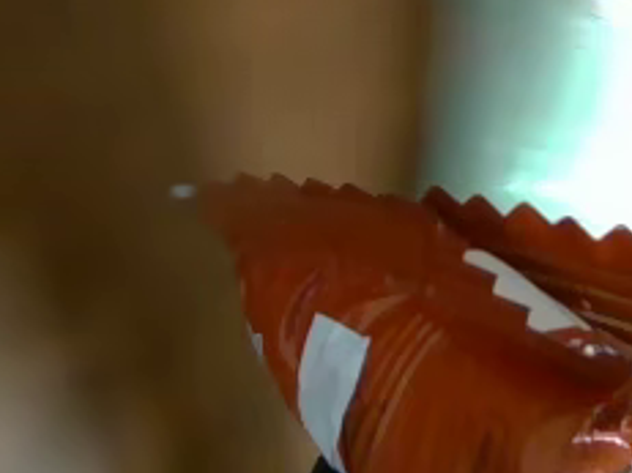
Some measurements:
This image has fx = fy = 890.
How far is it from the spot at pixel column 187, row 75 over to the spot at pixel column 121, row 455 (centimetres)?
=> Around 5.9 centimetres, point to point.
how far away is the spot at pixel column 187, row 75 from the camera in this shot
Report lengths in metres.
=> Roughly 0.137 metres from the viewpoint.
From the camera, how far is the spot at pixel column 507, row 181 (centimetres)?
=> Somewhere near 15.6 centimetres.
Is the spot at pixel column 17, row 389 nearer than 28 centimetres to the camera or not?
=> Yes
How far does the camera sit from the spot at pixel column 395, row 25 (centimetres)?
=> Its depth is about 15.5 centimetres.
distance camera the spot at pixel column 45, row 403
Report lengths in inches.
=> 5.3 inches, roughly.
